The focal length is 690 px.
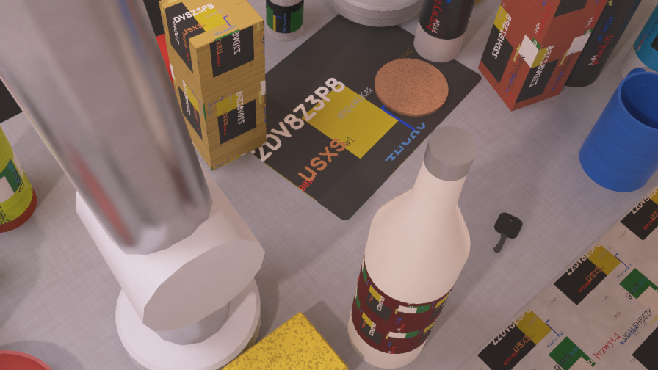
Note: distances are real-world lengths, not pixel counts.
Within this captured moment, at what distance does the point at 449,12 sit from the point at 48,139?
1.840ft

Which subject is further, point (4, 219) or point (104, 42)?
point (4, 219)

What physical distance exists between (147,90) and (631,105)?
2.011ft

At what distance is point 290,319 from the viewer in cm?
63.3

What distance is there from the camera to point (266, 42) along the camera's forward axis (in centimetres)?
87.8

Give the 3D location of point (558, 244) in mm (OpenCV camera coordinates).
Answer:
(245, 64, 742)

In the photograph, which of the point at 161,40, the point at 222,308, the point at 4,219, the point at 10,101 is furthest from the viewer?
the point at 10,101

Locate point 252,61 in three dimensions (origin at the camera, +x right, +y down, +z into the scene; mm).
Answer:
(-73, -118, 665)

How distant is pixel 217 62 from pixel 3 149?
0.696 feet

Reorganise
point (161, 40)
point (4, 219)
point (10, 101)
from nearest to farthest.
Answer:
point (4, 219), point (161, 40), point (10, 101)

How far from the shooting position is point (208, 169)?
76.6cm

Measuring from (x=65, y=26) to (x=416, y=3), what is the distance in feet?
2.19

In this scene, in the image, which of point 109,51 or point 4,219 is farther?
point 4,219

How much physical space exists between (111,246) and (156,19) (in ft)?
2.77

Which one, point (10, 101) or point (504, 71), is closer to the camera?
point (504, 71)

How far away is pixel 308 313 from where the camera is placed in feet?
2.23

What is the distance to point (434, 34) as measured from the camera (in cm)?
84.0

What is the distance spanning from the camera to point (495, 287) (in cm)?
70.9

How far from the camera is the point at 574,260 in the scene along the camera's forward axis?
735mm

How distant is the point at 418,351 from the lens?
0.65 metres

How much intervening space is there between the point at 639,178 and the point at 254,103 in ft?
1.40

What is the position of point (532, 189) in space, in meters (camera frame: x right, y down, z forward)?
(0.228, 0.005, 0.780)

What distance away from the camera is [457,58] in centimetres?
88.5
